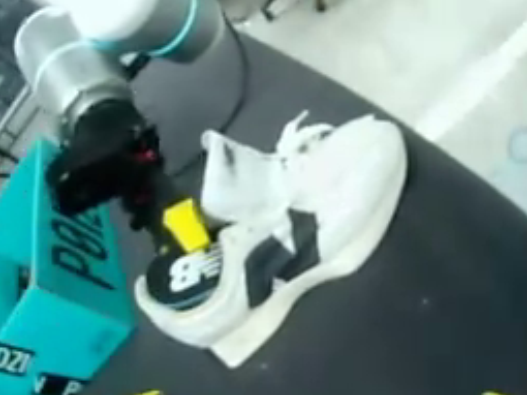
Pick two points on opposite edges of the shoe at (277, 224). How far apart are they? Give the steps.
Actual span ≈ 23.8 cm
Opposite edges: (213, 350), (327, 129)
Span in pixels = √((327 − 213)² + (350 − 129)²) = 249 px
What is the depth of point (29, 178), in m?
0.69
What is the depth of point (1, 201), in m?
0.67
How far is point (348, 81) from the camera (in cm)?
172.5
